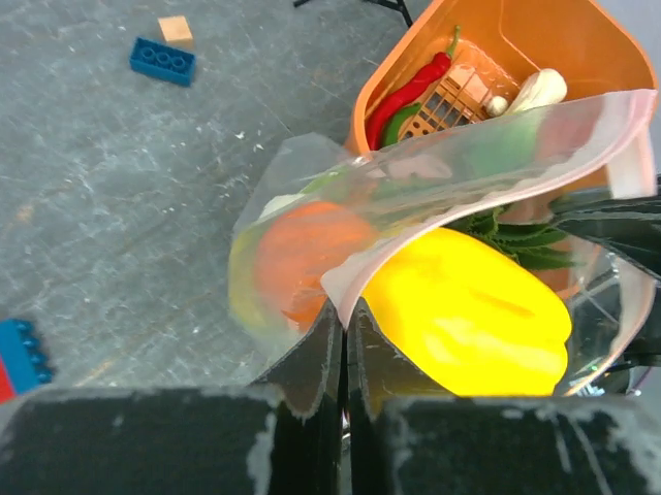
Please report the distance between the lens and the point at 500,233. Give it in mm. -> 202 mm
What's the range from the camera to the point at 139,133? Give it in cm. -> 49.4 cm
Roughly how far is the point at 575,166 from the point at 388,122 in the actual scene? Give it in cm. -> 42.5 cm
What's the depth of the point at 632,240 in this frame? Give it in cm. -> 18.3 cm
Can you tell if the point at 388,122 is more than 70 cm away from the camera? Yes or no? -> no
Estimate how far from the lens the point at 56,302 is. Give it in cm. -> 43.5 cm
